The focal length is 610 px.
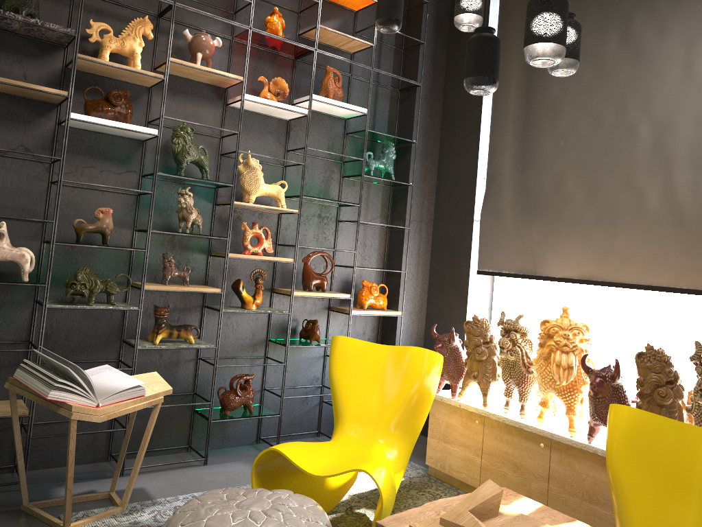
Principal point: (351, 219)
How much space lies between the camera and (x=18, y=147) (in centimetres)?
334

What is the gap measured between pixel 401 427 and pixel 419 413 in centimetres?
12

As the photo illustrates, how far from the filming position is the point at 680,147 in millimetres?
3408

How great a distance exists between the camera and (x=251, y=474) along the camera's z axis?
282 cm

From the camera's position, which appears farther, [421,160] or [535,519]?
[421,160]

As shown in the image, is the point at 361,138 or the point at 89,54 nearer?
the point at 89,54

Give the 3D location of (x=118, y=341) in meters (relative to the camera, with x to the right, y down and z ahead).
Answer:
(-1.40, 0.73, 3.66)

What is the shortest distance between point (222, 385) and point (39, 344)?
1262 mm

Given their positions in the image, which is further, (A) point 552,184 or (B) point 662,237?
(A) point 552,184

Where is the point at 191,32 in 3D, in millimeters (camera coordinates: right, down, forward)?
(-1033, -1210, 3928)

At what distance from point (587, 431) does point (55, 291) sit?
3.03m

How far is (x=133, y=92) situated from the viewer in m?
3.71

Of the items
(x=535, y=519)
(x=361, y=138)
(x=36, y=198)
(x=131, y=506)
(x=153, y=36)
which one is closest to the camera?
(x=535, y=519)

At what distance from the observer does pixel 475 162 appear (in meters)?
4.64

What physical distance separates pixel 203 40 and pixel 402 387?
2376 mm

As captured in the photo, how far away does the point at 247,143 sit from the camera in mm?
4162

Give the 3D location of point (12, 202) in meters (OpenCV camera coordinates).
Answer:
(-1.86, -0.10, 3.33)

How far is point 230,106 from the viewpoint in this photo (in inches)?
161

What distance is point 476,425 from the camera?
11.7ft

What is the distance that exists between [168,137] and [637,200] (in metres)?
2.88

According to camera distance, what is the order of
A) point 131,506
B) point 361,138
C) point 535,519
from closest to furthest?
point 535,519 → point 131,506 → point 361,138

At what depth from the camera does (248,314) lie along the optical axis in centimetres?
416

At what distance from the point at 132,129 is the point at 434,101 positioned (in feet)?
8.16
